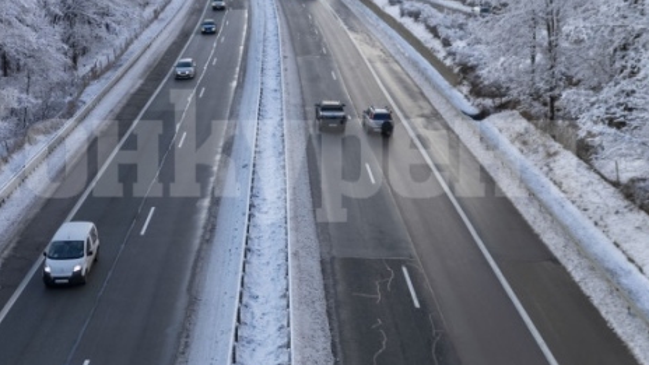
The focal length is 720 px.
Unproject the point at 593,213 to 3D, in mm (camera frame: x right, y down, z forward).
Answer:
(9261, 1039, 25631)

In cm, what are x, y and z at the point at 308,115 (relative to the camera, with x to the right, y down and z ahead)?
(-93, -371, 3929)

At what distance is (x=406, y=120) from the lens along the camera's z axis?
126 feet

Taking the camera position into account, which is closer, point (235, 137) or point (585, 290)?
point (585, 290)

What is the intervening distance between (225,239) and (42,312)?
678cm

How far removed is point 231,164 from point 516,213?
12394mm

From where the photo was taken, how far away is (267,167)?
102 ft

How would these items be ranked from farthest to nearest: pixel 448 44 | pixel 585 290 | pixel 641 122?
pixel 448 44
pixel 641 122
pixel 585 290

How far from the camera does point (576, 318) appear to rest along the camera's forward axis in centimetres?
1961

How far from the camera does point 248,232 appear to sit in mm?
24083

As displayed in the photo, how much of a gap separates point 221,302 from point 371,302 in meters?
4.20

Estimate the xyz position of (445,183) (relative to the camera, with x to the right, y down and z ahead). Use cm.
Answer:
(482, 3, 2931)

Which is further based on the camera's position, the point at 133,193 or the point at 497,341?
the point at 133,193

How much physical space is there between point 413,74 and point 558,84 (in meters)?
15.5

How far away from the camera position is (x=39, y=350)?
17629 mm

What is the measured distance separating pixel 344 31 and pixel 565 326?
48.4 metres

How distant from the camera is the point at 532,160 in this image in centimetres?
3110

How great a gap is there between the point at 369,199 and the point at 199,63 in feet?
94.9

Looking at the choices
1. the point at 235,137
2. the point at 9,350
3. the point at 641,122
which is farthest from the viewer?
the point at 235,137

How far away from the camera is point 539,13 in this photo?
1338 inches

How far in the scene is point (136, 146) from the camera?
34.1 meters

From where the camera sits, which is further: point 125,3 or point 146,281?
point 125,3

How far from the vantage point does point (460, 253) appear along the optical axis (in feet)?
76.4
